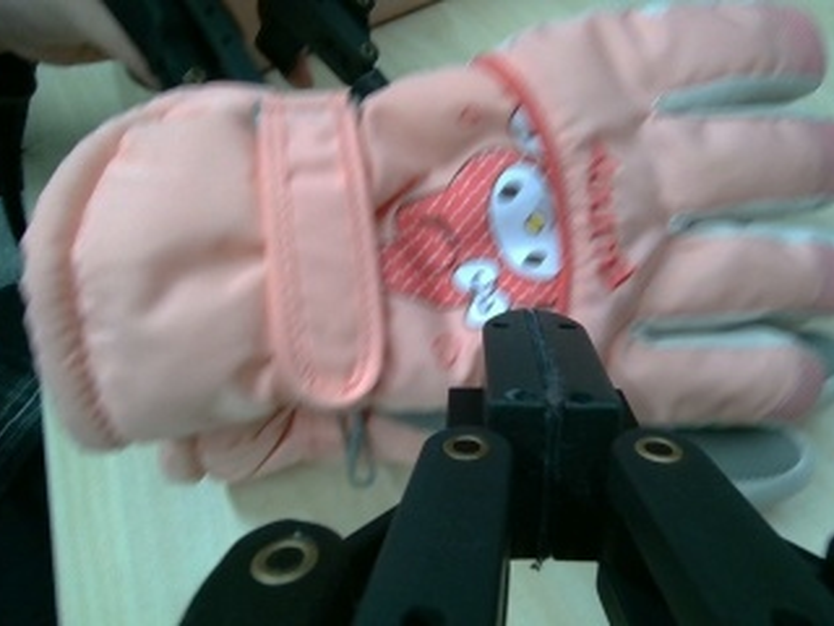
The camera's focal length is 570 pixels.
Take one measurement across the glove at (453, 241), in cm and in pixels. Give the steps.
True size ≈ 18.4 cm
Opposite edges: (23, 285), (827, 204)
Apparent size = √((827 − 23)² + (285 − 204)²) = 808 px
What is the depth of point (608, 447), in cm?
7.2
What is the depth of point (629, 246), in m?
0.124
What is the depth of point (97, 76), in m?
0.367
